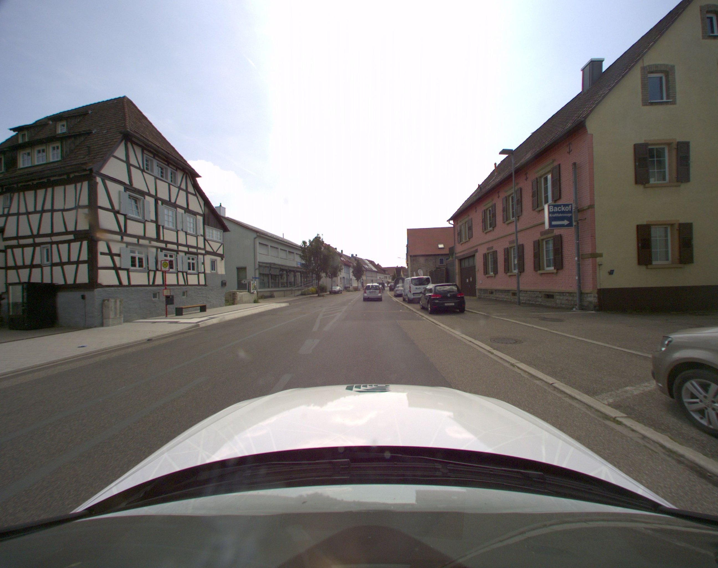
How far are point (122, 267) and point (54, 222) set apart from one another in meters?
3.07

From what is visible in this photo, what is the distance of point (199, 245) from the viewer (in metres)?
18.2

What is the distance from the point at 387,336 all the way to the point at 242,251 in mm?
30086

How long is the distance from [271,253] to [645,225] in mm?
35284

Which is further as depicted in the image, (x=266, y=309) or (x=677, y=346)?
(x=266, y=309)

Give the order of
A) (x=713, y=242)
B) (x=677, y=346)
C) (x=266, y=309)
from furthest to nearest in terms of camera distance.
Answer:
(x=266, y=309)
(x=713, y=242)
(x=677, y=346)

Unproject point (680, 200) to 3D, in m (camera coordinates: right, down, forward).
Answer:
(12.17, -3.10, 10.33)

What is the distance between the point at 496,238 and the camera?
58.1 feet

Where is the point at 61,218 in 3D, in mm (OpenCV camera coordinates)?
(-13218, -2778, 11755)

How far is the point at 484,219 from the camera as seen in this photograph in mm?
19191

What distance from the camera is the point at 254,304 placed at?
22087mm

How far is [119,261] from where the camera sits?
12.5m

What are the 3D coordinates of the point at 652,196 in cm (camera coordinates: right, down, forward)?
(1108, -325, 1033)

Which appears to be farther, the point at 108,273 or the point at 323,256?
the point at 323,256

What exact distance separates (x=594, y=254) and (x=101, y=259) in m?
20.4

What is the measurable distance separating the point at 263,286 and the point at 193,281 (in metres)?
17.6

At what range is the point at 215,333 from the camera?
30.9 feet

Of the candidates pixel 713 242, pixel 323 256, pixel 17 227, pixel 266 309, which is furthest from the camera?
pixel 323 256

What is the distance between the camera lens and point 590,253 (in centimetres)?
1049

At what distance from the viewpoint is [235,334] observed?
8.91 m

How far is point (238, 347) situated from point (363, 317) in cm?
656

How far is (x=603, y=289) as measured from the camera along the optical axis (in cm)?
1035

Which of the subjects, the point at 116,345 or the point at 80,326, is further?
the point at 80,326
